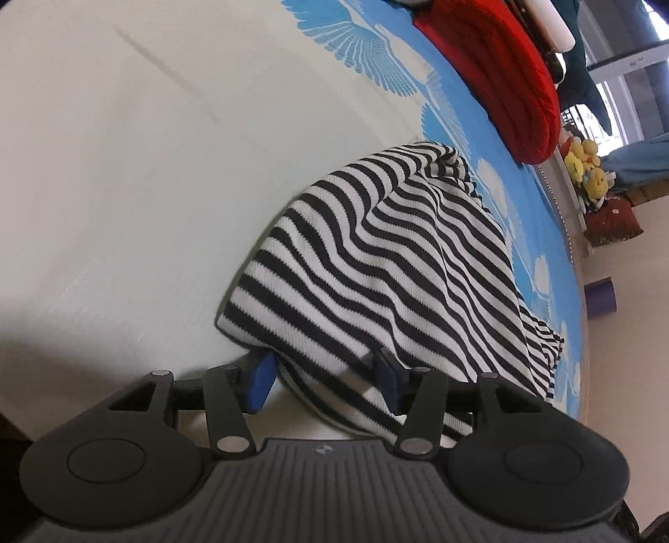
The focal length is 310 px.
estimated depth of point (367, 389) ... 15.5 cm
range point (177, 372) to point (516, 402) ... 13.6 cm
depth order point (516, 402) vs point (79, 188) - farther ... point (79, 188)
nearest pick (point (177, 372), point (499, 426)) ... point (499, 426)
point (270, 412) depth value ... 15.0 cm
point (357, 333) depth value ... 15.8 cm
